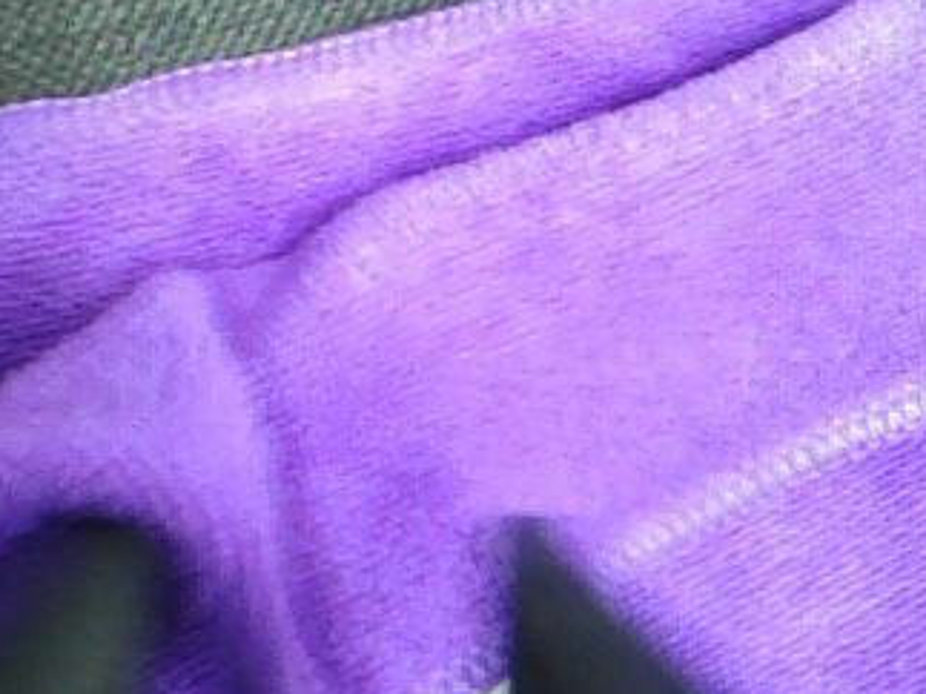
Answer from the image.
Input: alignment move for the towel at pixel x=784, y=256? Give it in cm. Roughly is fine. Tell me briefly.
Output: Go 7 centimeters right and 0 centimeters up.
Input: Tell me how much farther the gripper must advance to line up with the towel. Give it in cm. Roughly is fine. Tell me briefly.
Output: Approximately 8 centimeters.
